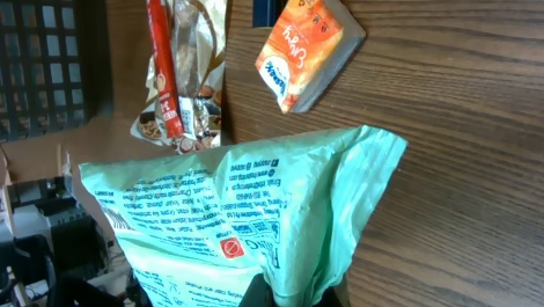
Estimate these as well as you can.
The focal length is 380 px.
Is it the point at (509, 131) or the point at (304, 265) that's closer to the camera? the point at (304, 265)
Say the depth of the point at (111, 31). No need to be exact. around 0.56 meters
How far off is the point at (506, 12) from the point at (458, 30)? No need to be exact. around 0.02 meters
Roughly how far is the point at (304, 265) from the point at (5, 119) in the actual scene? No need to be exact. around 0.56 meters
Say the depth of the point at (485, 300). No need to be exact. around 0.20 meters
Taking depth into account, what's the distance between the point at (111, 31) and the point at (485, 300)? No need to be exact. around 0.56 meters
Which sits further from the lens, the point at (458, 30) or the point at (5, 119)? the point at (5, 119)
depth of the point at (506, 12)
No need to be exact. around 0.17 meters
